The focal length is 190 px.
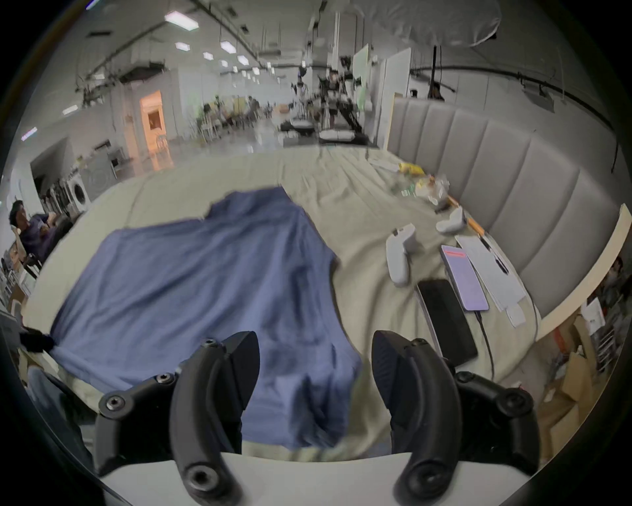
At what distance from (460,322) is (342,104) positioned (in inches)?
107.88

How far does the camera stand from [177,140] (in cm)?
454.2

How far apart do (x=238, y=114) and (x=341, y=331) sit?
23.345 ft

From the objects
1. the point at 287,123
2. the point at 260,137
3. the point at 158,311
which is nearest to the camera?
the point at 158,311

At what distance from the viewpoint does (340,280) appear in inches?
11.71

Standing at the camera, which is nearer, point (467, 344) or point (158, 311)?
point (467, 344)

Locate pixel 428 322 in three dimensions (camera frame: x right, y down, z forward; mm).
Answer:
(170, 104, 238)

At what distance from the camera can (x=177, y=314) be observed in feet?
0.749

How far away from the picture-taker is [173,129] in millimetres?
4257

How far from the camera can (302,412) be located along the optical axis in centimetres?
15.3

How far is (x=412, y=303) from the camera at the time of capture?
0.265 meters

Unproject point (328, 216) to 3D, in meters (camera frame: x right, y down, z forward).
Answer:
(0.029, -0.085, 0.425)

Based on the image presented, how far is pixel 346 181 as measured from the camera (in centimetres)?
56.8

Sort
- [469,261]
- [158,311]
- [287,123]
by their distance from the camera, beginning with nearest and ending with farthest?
[158,311]
[469,261]
[287,123]

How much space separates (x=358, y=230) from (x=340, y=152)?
2.140 ft

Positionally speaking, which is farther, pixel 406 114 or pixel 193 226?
pixel 406 114

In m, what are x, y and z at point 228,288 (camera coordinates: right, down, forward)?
(-0.140, 0.056, 0.274)

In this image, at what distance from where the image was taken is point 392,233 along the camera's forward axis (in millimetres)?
358

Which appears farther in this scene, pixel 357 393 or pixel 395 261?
pixel 395 261

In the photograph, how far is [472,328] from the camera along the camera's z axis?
0.223m

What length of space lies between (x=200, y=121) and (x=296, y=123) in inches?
152.42

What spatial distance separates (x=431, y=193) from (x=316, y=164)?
1.456 feet

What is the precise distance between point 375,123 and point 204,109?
17.386ft
